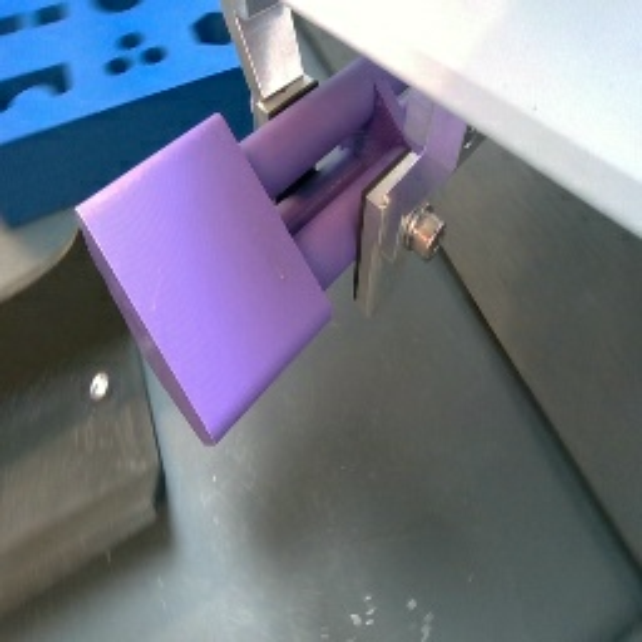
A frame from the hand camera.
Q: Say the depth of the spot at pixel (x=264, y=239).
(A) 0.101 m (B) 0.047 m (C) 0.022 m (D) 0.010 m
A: (A) 0.101 m
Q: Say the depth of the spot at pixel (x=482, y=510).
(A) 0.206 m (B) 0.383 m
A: (A) 0.206 m
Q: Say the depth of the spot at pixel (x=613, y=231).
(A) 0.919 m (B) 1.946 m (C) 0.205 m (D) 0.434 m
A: (C) 0.205 m
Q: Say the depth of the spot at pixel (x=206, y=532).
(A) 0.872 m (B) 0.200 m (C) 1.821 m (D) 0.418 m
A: (B) 0.200 m
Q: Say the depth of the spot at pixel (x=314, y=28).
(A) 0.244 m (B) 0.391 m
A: (B) 0.391 m
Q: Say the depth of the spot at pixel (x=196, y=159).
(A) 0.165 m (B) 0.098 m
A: (B) 0.098 m
